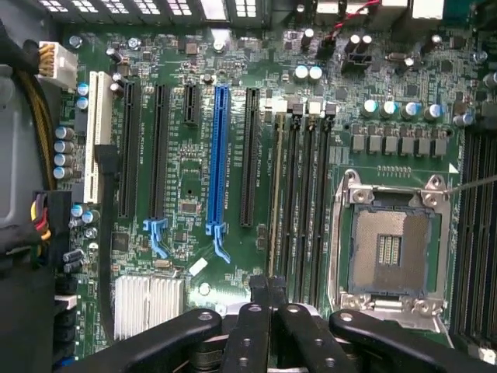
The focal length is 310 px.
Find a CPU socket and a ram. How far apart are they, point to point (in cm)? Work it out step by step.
CPU socket: pixel (388, 249), depth ≈ 20.1 cm
Ram: pixel (276, 195), depth ≈ 20.4 cm
Offset across the image ≈ 8.3 cm
Depth offset = 20.4 - 20.1 = 0.3 cm
Straight-line distance = √(offset across the image² + depth offset²) = √(8.3² + 0.3²) = 8.3 cm
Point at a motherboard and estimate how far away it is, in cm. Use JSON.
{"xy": [187, 178], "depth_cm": 20.9}
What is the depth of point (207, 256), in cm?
20.9
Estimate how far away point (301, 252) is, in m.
0.203
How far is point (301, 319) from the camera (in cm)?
10.0
